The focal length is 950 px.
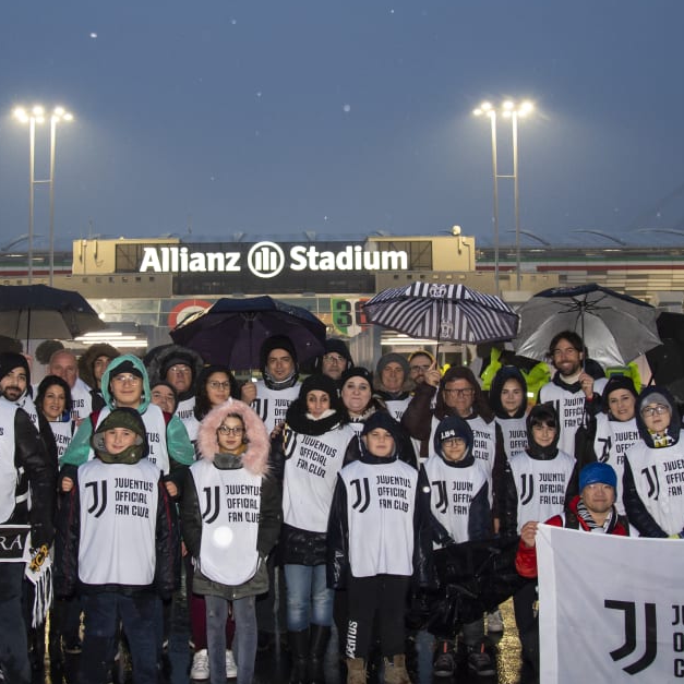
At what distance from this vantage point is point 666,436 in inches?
226

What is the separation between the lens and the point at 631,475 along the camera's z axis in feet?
18.9

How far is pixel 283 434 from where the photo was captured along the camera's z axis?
6313mm

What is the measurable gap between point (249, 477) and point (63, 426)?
7.20ft

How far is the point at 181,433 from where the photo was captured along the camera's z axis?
6229mm

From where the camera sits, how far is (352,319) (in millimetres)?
19570

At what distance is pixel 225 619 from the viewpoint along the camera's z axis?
5423 millimetres

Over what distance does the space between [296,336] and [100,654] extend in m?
3.75

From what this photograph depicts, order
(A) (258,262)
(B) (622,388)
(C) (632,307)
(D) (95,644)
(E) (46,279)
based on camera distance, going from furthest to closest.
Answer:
1. (E) (46,279)
2. (A) (258,262)
3. (C) (632,307)
4. (B) (622,388)
5. (D) (95,644)

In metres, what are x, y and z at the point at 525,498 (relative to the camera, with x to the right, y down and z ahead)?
(1.22, 1.04, 6.28)

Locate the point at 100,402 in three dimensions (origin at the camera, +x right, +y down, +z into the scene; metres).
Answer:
(-1.93, 0.48, 7.69)

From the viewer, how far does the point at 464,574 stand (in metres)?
5.84

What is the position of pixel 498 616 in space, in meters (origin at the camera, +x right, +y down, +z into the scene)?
(1.20, 2.11, 7.23)

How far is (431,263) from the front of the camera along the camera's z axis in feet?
109

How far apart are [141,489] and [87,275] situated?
2620 cm

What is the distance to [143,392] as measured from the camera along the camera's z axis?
5863 millimetres

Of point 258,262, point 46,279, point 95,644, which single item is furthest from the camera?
point 46,279

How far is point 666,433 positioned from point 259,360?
12.9ft

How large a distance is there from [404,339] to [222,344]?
1455cm

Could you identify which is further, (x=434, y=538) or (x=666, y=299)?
(x=666, y=299)

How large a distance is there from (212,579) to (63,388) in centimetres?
235

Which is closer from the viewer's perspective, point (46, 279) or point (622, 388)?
point (622, 388)

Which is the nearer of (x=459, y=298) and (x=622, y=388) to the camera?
(x=622, y=388)
